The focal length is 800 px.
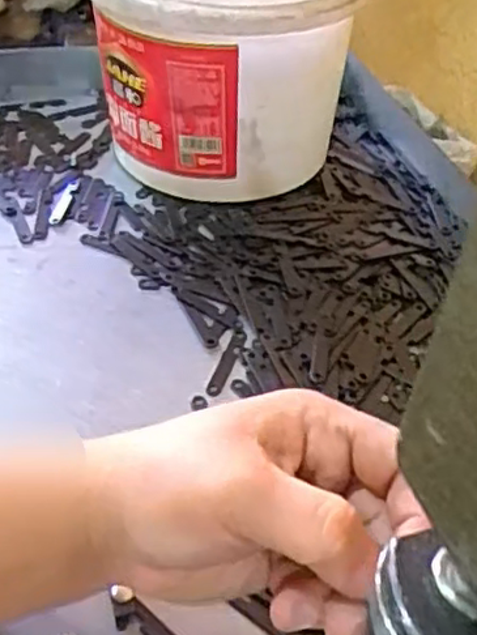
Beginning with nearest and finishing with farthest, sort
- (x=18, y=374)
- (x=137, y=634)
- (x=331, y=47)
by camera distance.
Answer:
(x=137, y=634), (x=18, y=374), (x=331, y=47)

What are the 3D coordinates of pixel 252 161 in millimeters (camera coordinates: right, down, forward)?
(10, -104, 529)

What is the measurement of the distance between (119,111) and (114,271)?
122 millimetres

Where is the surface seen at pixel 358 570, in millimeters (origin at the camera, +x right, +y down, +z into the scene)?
(36, 75, 240)

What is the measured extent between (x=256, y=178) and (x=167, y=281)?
10.6cm

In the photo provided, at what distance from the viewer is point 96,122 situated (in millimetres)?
623

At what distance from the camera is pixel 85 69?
0.644m

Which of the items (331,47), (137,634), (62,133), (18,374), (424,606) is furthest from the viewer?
(62,133)

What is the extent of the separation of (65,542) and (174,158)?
320 mm

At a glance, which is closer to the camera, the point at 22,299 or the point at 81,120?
the point at 22,299

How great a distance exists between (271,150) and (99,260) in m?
0.136

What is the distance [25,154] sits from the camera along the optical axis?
0.581 m

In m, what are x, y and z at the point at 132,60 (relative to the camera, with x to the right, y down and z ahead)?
(-0.065, -0.159, 0.491)

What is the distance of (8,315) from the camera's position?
45.2cm

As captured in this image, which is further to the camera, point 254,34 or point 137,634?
point 254,34

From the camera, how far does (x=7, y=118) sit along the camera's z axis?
61.1 centimetres

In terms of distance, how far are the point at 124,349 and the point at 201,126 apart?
15.8 centimetres

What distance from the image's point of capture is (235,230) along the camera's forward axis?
0.528 metres

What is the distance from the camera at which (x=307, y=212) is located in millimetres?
540

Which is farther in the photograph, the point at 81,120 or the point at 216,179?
the point at 81,120

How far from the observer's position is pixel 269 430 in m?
0.258

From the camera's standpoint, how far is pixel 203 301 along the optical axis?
18.84 inches

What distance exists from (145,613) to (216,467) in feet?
0.398
